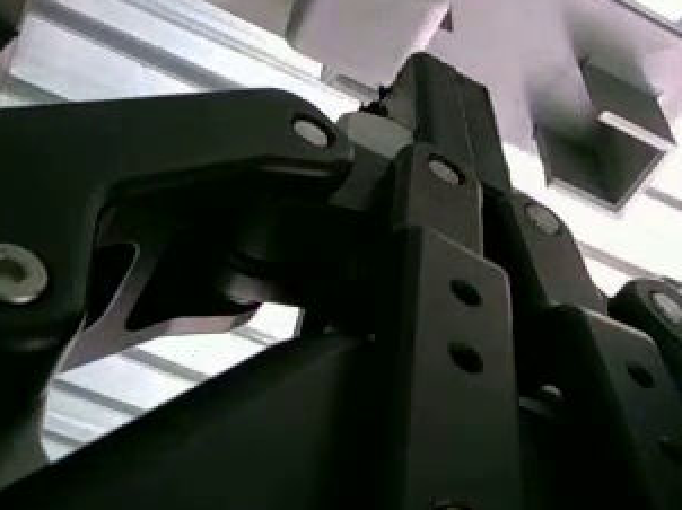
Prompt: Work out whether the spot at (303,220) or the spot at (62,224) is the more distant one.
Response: spot at (303,220)

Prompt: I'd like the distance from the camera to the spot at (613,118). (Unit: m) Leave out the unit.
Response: 0.310

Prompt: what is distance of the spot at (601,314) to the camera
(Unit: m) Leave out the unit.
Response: 0.115

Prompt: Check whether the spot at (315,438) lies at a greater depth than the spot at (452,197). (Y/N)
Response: N

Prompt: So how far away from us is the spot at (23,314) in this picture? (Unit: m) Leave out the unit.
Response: 0.074

